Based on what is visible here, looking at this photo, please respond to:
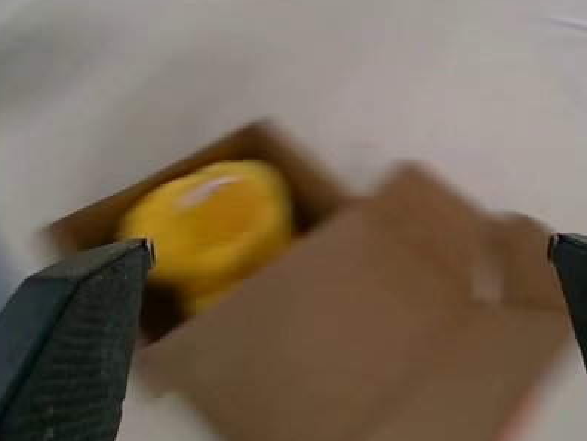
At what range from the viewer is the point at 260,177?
1.063 ft

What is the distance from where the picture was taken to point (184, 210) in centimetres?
30.4

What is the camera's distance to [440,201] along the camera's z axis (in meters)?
0.330

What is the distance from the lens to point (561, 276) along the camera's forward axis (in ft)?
0.326

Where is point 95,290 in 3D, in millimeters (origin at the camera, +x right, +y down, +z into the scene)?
(-27, 9, 81)

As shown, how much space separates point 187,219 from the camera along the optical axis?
0.992 ft

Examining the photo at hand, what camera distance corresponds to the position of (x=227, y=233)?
0.302m

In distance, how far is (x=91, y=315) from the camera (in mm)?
78

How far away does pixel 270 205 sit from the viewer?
316 mm

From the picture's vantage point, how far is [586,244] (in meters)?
0.091

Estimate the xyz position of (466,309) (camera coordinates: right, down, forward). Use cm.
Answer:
(9.1, 4.7, 30.7)

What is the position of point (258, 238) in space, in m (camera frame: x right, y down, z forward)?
(-0.018, 0.009, 0.305)
